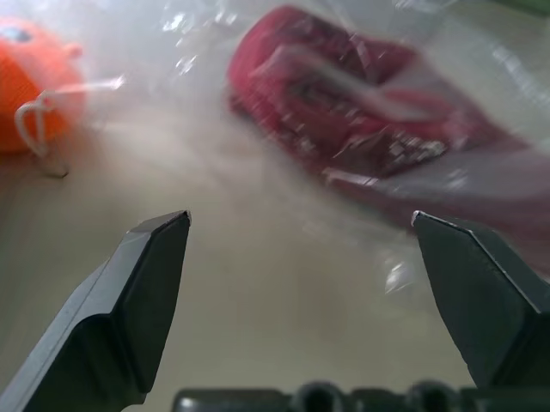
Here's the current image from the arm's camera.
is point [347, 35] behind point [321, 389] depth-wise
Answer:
yep
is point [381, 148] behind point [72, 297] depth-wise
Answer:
yep
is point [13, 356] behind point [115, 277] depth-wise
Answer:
yep
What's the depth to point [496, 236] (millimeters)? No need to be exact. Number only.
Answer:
77
